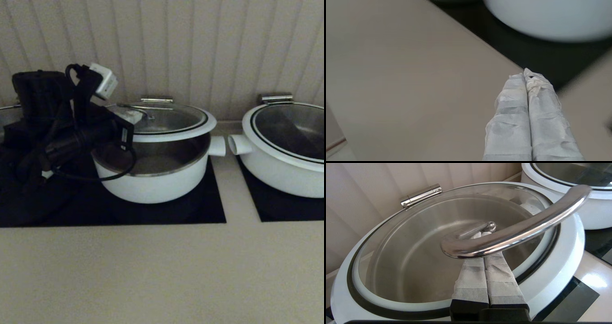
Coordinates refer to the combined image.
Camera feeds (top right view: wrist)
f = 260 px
Operator: What depth does the camera see the pot seen at <556, 8> at?
Robot: roughly 390 mm
Operator: Next, the distance between the pot seen at <556, 8> and the point at <566, 74>.
Robot: roughly 104 mm
Operator: Estimate how far from the lens the point at <565, 74> is.
Robot: roughly 383 mm
Operator: What's the camera depth reading for the point at <490, 71>?
Robot: roughly 416 mm
Operator: is the point at <422, 16> more distant from the lens than the point at <449, 58>
(Y/N)
Robot: Y
Operator: Which is farther out, the point at <566, 74> or the point at <386, 70>?
Robot: the point at <386, 70>
Operator: Estimate depth: the point at <534, 64>.
Robot: roughly 409 mm
